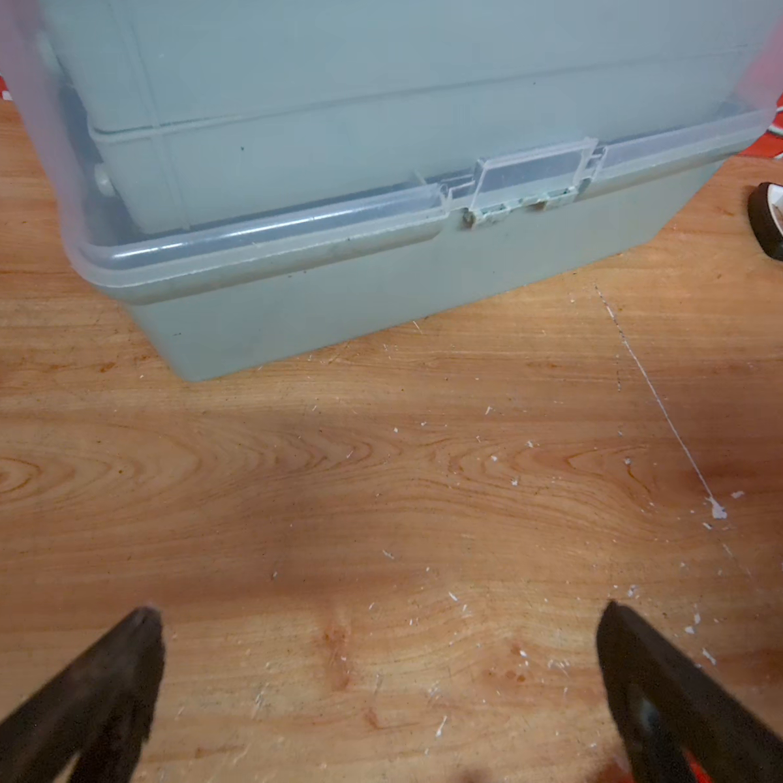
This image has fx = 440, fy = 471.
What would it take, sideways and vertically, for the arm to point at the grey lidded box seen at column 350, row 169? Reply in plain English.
Relative to where the gripper currently aims, the grey lidded box seen at column 350, row 169 lies 10 millimetres left and 78 millimetres up.
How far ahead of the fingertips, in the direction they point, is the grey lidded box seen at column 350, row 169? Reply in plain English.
To be level with the grey lidded box seen at column 350, row 169, the gripper must still advance 155 millimetres.
